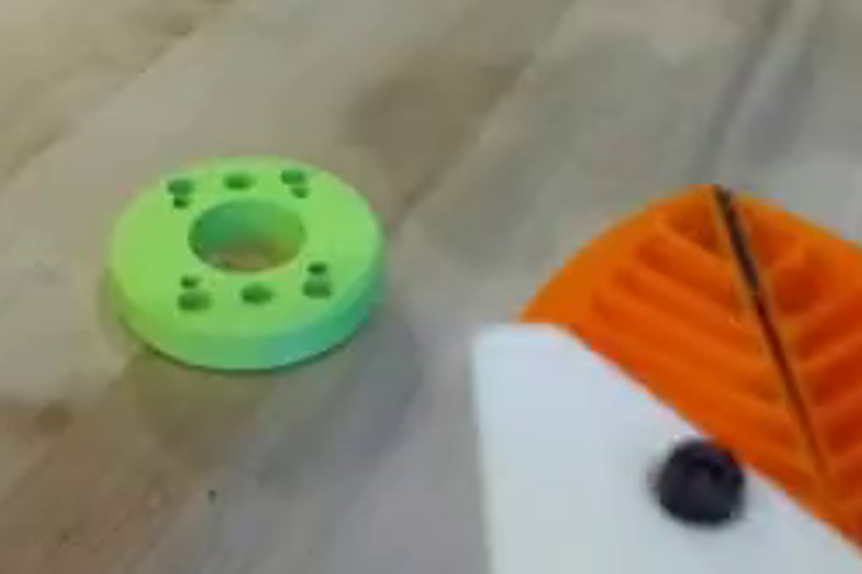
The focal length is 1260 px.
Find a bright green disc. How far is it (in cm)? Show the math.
Position in the image: (251, 241)
Edge pixels: (109, 264), (380, 264)
Apparent size = 380 - 109 = 271 px
Actual size ~ 8.7 cm
Depth = focal length * actual size / apparent size = 1260 * 8.7 / 271 = 40.5 cm
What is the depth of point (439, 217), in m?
0.461
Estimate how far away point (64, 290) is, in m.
0.421
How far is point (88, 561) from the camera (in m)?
0.338
